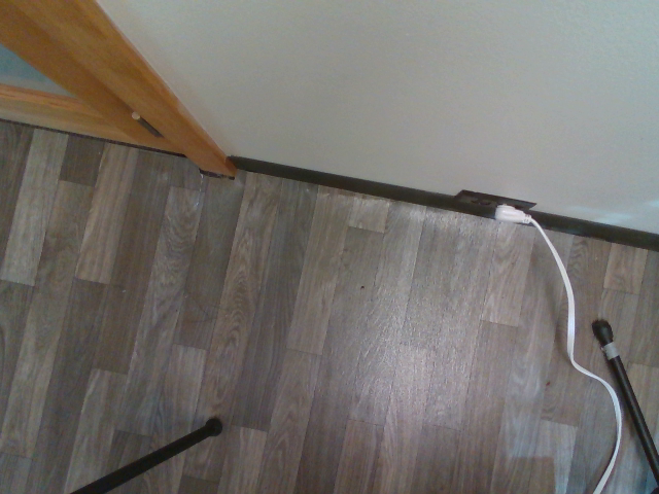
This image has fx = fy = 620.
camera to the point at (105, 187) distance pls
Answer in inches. 45.7 inches.
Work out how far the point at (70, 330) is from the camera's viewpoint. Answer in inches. 45.1 inches.
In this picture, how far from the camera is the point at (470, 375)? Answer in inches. 44.0 inches.
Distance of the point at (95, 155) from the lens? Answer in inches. 45.9 inches.
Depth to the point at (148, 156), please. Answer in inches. 45.8 inches.
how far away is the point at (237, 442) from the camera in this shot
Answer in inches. 44.3 inches.
